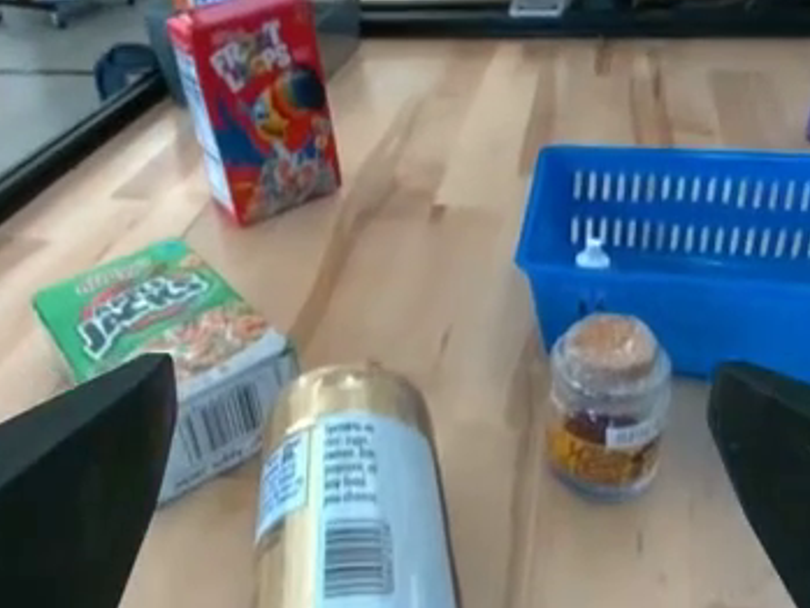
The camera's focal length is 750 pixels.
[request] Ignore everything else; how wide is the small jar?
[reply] 4.3 centimetres
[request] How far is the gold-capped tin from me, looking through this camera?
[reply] 23.0 centimetres
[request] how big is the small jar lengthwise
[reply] 7.3 centimetres
